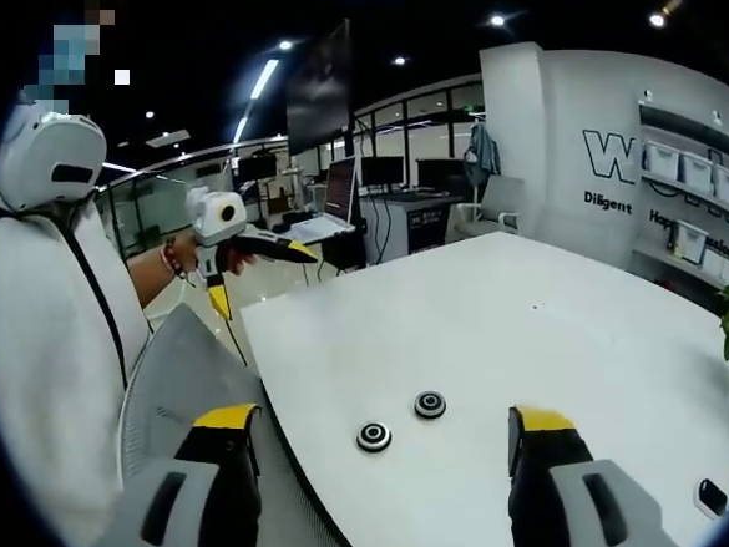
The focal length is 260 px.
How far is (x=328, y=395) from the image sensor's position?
37.4 cm

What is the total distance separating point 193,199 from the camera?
29.8 centimetres

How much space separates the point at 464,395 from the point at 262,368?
1.144 ft

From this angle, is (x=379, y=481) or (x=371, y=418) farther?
(x=371, y=418)

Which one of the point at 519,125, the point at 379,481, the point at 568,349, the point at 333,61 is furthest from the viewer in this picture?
the point at 519,125

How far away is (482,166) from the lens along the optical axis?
2.191 meters

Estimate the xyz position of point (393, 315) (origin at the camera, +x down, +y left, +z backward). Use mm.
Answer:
(93, -63, -573)

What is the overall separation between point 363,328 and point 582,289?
64.8 centimetres

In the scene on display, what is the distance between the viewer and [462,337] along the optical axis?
477 mm

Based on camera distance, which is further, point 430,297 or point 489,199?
point 489,199

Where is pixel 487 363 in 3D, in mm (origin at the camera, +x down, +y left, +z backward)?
(152, -210, -399)

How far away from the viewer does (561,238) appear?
3.389 ft

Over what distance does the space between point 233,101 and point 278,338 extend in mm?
4794

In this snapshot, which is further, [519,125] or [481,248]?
[519,125]

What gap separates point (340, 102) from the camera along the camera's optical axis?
59.9 cm

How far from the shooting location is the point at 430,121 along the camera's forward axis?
3.601 m

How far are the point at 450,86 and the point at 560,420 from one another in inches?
160.89

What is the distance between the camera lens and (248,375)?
398 mm

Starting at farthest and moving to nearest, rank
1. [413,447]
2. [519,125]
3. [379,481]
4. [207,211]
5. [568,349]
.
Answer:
[519,125], [568,349], [207,211], [413,447], [379,481]

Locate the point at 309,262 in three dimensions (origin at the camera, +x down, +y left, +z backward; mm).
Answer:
(-17, 81, -384)

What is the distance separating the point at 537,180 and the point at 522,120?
2.003 feet

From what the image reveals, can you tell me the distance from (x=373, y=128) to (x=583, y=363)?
17.162 feet

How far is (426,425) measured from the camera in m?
0.304
